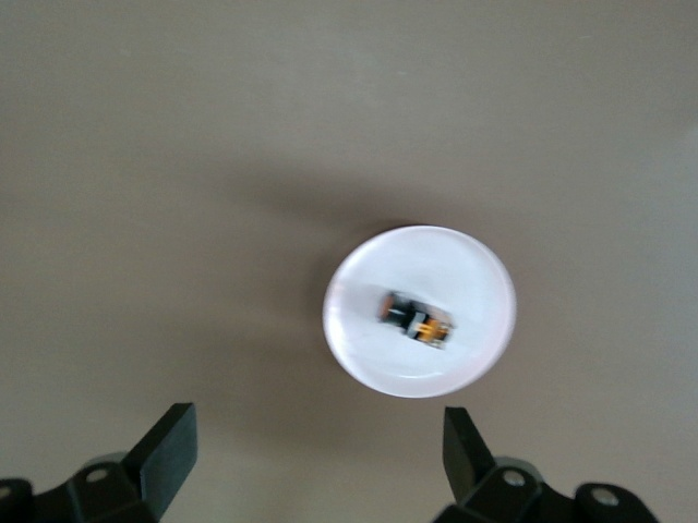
The depth at the spot at (601,428) is forty-eight centimetres.
Seen from the camera, the spot at (300,482) lies at a depth of fifty centimetres.
Of the two, the spot at (360,85) and the spot at (123,462), the one nearest the camera is the spot at (123,462).
The spot at (300,482) lies at a distance from the spot at (601,428) of about thirty-six centimetres.
Of the spot at (461,46) and the spot at (36,289), the one farther from the camera is the spot at (36,289).
The distance from the camera to the spot at (365,134) comes out to thirty-nine centimetres.
From the spot at (123,462) to the spot at (461,46) it is thirty-eight centimetres.
